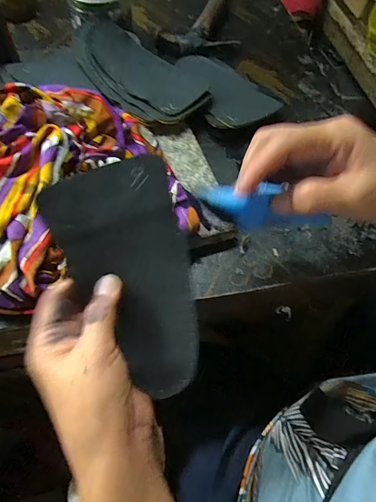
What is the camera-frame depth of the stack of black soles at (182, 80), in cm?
41.4
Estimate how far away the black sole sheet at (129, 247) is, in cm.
24.2
